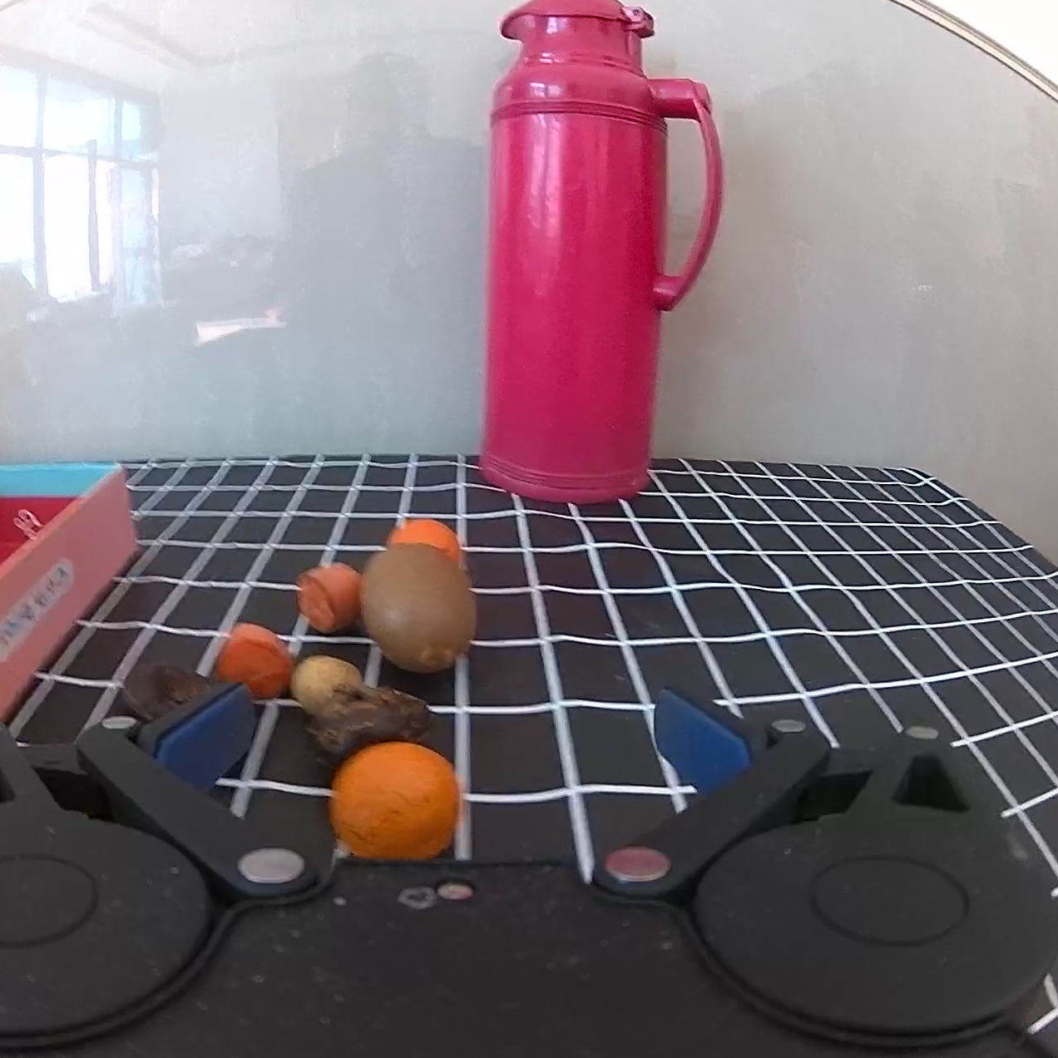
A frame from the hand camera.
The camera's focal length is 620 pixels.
Find the distance between the dark brown fruit at pixel 362,714 and the camera. (Unit: cm) Number only. Answer: 19.2
Exceeds 2.7 cm in width: the kiwi at pixel 417,601? Answer: yes
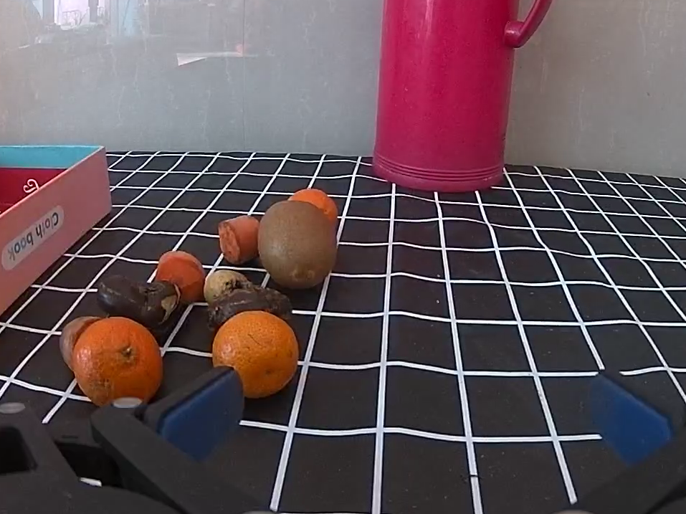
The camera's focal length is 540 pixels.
Find the distance between the box at pixel 2,198 and the camera. (Unit: cm) Number only. Answer: 38.7
